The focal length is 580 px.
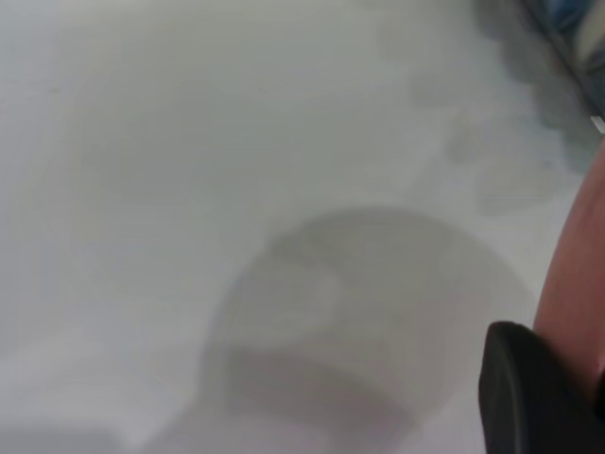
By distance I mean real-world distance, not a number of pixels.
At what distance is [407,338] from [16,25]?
23.4cm

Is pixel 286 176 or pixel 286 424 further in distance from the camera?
pixel 286 176

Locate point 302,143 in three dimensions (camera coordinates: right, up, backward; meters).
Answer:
(-0.004, 0.048, -0.304)

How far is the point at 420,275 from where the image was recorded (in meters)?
0.31

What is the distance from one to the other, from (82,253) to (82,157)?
4.4cm

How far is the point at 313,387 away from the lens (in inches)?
10.27

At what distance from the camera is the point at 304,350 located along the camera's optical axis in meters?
0.27

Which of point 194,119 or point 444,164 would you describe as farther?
point 444,164

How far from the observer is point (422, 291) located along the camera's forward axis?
30.4cm

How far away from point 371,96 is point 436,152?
0.05 metres

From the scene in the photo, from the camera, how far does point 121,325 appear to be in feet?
0.77

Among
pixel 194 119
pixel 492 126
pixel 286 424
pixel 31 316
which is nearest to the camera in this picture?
pixel 31 316

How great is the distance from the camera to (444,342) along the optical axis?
0.981 feet

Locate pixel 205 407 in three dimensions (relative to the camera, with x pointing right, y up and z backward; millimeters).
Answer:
(-42, -71, -238)

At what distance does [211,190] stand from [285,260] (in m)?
0.05

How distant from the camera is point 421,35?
1.217 feet

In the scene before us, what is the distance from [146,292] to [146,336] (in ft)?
0.06

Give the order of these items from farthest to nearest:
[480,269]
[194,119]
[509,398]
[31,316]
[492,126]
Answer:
[492,126] → [480,269] → [194,119] → [31,316] → [509,398]

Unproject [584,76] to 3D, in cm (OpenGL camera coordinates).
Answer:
(19.3, 11.1, -40.9)

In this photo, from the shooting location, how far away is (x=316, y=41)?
1.093 feet

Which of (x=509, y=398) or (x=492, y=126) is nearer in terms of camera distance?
(x=509, y=398)

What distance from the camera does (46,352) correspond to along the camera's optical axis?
0.724 ft

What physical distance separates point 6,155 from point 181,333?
102 millimetres
